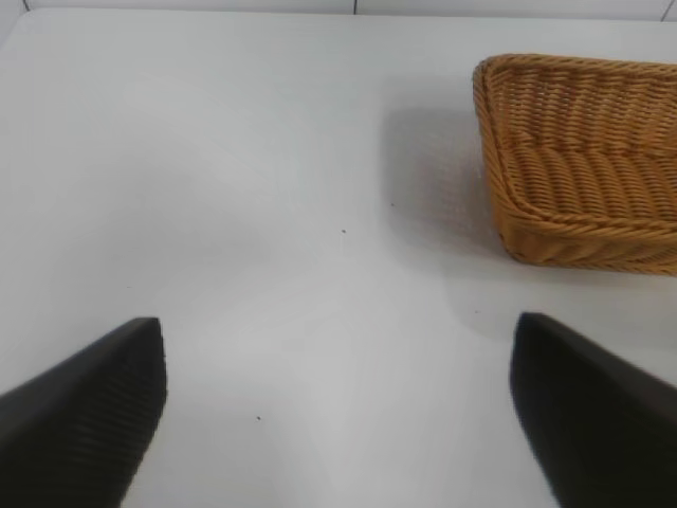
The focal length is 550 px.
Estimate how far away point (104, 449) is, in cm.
9.6
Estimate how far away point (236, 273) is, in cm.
42.7
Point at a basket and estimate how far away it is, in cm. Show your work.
Location: (579, 131)
Endpoints: (575, 58), (575, 267)
Apparent span = 267 - 58 = 209 px
True span ≈ 17.9 cm
Depth = focal length × true span / apparent span = 550 × 17.9 / 209 = 47.1 cm
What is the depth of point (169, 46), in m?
0.60
